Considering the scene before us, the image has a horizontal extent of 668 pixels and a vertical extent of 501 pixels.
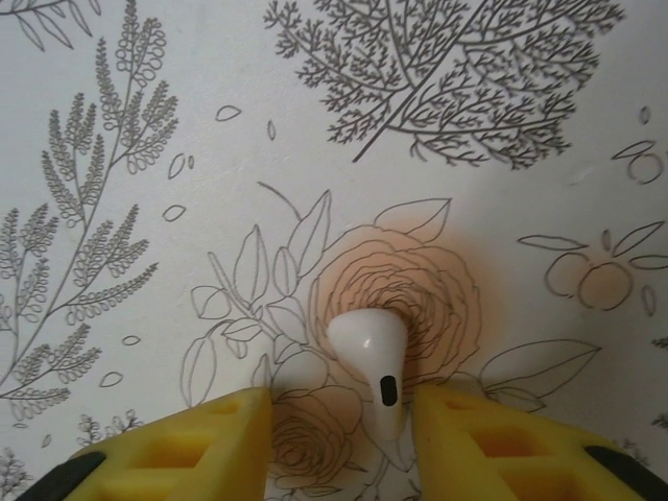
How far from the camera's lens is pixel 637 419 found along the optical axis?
0.296ft

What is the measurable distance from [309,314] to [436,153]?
0.044m

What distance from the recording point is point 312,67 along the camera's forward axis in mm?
80

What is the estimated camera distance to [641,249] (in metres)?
0.082

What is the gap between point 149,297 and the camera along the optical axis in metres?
0.096

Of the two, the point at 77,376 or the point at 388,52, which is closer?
the point at 388,52

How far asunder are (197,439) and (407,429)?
0.050 meters

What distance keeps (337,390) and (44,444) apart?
8.3cm

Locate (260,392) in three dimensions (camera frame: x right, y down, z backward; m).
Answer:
(-0.016, 0.030, -0.086)

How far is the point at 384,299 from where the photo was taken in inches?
3.53

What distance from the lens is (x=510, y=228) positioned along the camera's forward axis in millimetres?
83

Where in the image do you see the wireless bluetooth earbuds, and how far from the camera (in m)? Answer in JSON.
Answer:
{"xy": [371, 360], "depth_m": 0.083}

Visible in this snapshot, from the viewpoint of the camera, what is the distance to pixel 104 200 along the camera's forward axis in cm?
9.1

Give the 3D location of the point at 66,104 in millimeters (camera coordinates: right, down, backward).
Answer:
(-58, -31, -87)

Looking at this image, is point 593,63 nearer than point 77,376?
Yes

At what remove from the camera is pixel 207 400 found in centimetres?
10.1

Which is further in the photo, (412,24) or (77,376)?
(77,376)

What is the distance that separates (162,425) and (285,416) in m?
0.035
